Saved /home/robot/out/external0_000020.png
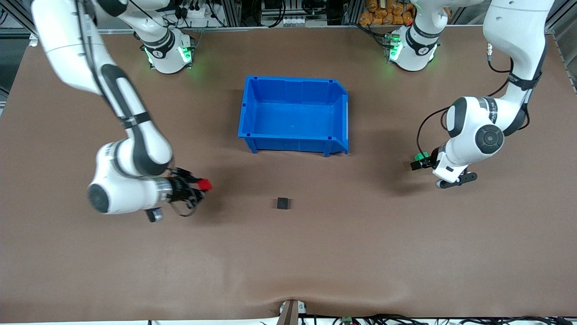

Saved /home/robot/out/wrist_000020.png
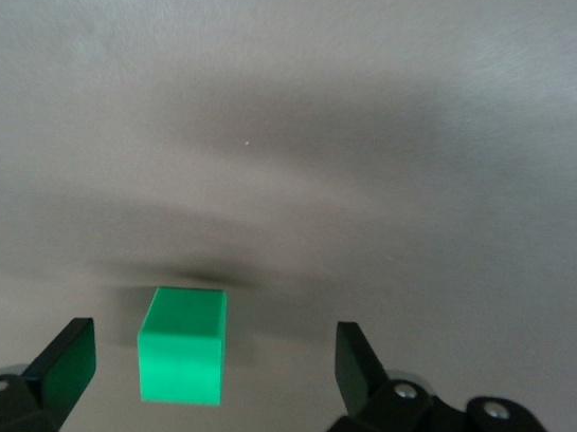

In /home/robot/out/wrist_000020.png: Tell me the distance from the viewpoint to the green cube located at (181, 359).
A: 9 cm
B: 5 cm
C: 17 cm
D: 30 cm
C

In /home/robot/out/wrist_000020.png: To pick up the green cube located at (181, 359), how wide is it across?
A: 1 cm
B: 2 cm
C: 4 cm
C

